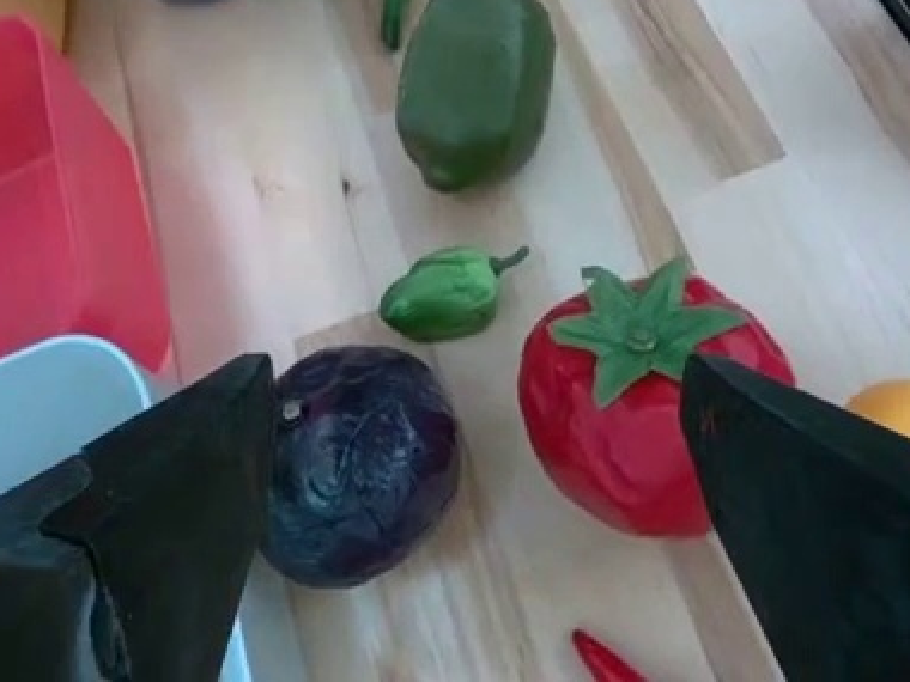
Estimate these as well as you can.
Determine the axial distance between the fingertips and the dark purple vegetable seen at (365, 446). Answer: 6.9 centimetres.
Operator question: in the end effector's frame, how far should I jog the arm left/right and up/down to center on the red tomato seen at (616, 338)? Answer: Right by 4.0 centimetres, down by 2.7 centimetres.
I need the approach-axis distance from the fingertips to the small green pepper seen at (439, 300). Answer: 12.8 centimetres.
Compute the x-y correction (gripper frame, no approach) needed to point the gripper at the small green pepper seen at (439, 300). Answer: Left by 0.1 centimetres, down by 3.9 centimetres.
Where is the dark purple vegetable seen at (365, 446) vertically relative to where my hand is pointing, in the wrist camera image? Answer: Down by 5.4 centimetres.
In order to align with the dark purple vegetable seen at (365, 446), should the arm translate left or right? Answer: Left.
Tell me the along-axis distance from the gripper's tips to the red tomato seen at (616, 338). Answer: 7.4 centimetres.
